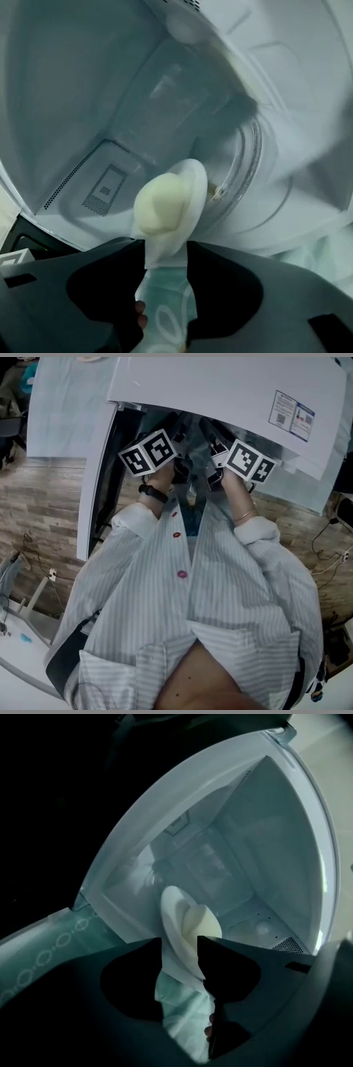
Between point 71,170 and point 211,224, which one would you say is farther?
point 71,170

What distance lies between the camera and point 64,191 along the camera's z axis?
188 millimetres

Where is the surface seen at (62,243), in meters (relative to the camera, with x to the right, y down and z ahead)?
(-0.190, 0.114, 0.157)

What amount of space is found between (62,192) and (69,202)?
21mm

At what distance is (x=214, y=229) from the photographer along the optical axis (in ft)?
0.39

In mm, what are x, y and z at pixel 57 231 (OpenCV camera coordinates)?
(-192, 91, 152)

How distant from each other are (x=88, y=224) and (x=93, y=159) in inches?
5.77

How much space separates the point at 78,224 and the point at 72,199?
1.87 inches

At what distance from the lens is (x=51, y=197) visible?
0.16 metres

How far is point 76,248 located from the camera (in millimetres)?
166

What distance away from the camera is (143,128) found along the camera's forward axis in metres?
0.29

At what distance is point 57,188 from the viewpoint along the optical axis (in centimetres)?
17.6

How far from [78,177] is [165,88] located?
249mm

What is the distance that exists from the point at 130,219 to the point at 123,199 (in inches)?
2.12

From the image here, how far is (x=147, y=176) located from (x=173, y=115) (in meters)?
0.17

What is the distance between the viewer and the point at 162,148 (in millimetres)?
324

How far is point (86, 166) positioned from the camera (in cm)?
24.3

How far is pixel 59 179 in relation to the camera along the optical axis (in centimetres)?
18.3

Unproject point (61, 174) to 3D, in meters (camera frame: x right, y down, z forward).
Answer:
(-0.210, -0.003, 0.187)
